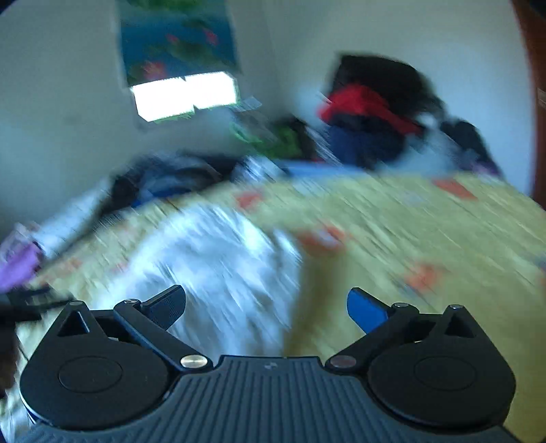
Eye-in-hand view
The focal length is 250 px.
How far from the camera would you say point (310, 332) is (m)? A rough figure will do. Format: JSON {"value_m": 0.27}
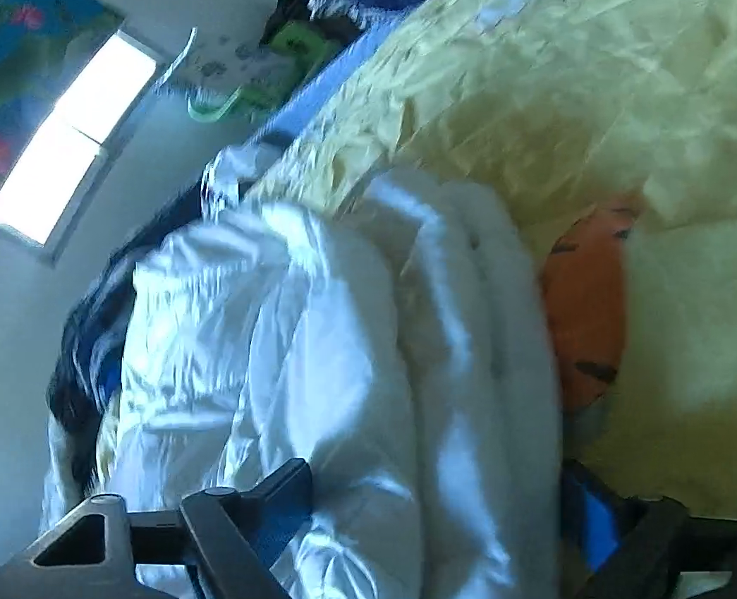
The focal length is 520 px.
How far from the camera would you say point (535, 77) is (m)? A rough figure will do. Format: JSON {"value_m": 0.25}
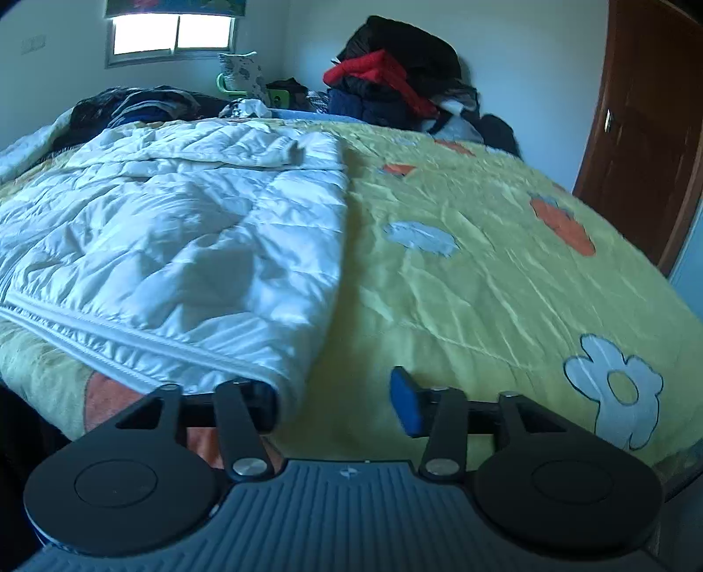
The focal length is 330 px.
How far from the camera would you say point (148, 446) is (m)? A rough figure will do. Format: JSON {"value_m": 0.05}
